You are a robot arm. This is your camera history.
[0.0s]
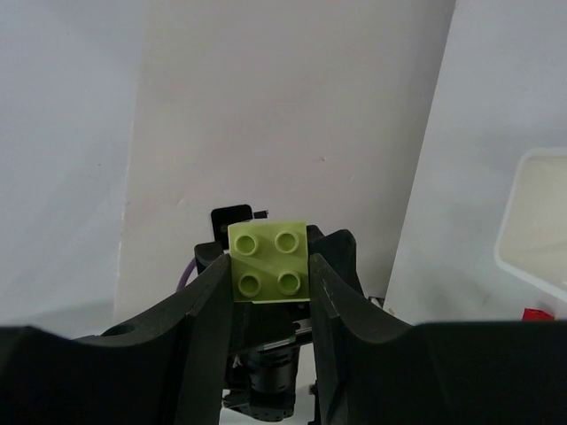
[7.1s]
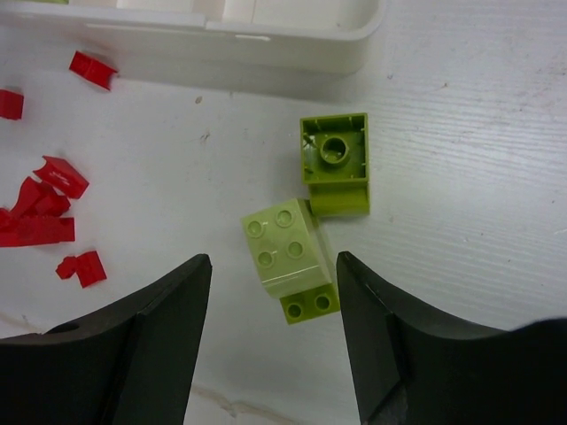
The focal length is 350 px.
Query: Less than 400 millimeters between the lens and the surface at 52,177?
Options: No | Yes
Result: Yes
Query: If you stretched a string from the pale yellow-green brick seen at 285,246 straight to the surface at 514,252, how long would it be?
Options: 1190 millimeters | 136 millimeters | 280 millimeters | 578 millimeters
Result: 136 millimeters
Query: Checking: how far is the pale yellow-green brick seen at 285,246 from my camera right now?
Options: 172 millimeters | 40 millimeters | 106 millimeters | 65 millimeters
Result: 172 millimeters
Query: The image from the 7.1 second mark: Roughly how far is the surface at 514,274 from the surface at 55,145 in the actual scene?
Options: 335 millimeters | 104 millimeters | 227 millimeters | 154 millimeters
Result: 335 millimeters
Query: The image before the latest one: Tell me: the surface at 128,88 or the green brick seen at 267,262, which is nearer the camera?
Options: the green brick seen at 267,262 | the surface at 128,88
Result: the green brick seen at 267,262
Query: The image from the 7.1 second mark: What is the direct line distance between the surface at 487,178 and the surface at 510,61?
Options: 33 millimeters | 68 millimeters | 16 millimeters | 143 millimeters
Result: 68 millimeters
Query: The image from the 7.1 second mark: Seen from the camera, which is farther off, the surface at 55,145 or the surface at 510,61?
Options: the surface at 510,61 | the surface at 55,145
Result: the surface at 55,145
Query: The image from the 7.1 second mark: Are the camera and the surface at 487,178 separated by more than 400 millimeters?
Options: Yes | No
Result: No
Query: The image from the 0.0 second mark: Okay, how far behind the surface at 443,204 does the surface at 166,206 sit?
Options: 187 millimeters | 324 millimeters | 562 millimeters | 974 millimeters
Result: 187 millimeters
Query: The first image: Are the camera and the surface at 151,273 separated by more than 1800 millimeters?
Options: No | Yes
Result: No
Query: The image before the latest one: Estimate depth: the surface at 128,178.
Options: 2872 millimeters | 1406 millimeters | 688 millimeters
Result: 688 millimeters
